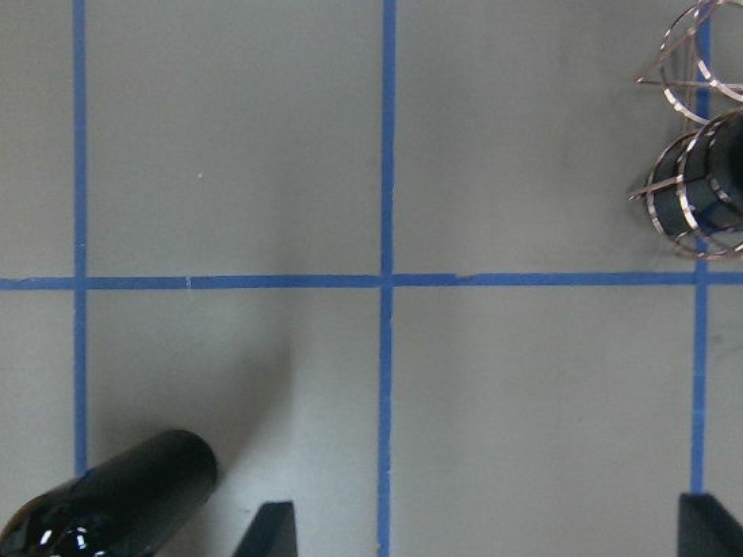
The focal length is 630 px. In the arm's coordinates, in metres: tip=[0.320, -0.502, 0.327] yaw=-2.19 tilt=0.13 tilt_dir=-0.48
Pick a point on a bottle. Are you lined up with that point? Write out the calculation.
Bottle: pixel (76, 544)
Where the gripper would land: (461, 369)
Error right in the image ≈ -0.207 m
Error up in the image ≈ -0.071 m
Image right, in the arm's axes = (cos(yaw), sin(yaw)) = (cos(-2.19), sin(-2.19)) = (-0.580, -0.814)
Image up, in the arm's axes = (-sin(yaw), cos(yaw)) = (0.814, -0.580)
Move = error right × image right + error up × image up = -0.207 × (-0.580, -0.814) + (-0.071) × (0.814, -0.580) = (0.062, 0.210) m
Target = tip + move = (0.320, -0.502) + (0.062, 0.210) = (0.382, -0.292) m
Length of the move = √(0.062² + 0.210²) = 0.219 m
Lined up (within 0.02 m)? 0.219 ≥ 0.02, so no
